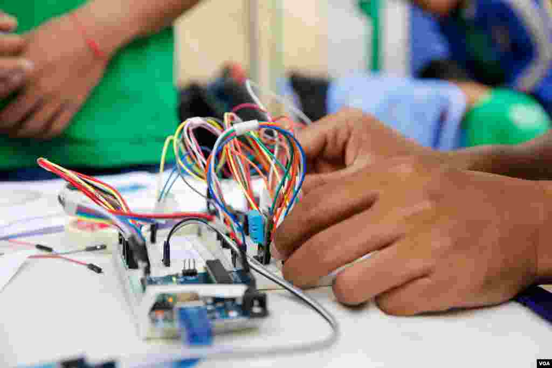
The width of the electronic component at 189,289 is 0.060 metres.
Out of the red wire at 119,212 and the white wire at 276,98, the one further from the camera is the white wire.
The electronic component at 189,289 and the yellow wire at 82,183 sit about 0.099 metres from each other.
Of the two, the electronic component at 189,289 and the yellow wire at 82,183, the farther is the yellow wire.
